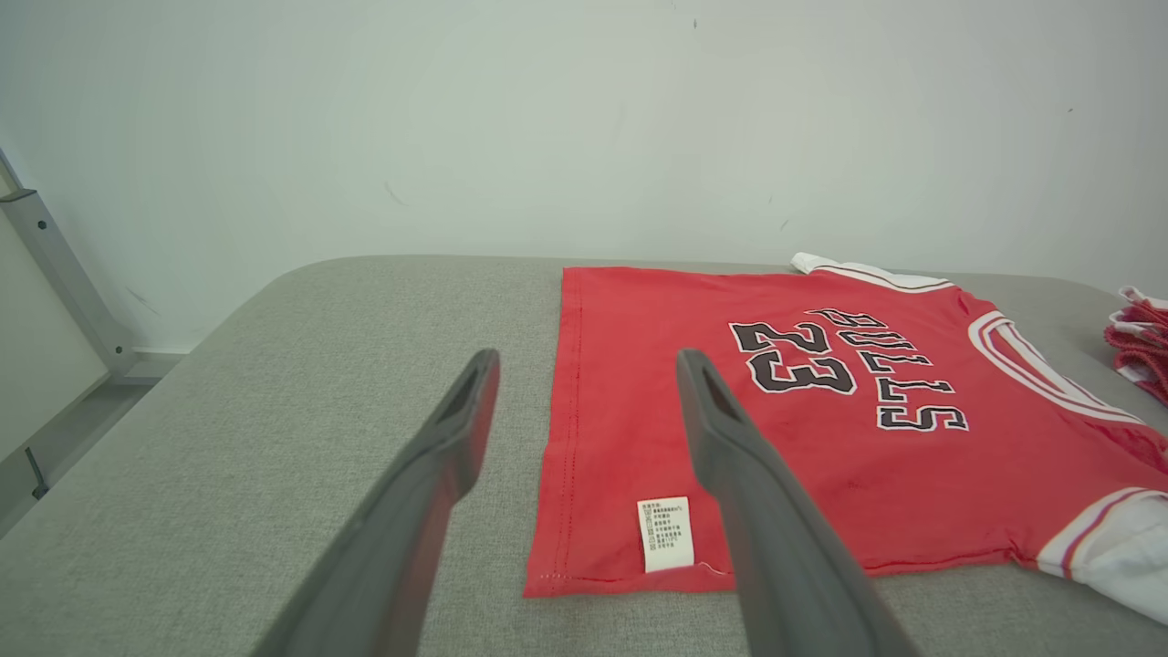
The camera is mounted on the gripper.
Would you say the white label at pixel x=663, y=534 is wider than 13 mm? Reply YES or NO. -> YES
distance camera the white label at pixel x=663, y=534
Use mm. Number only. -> 214
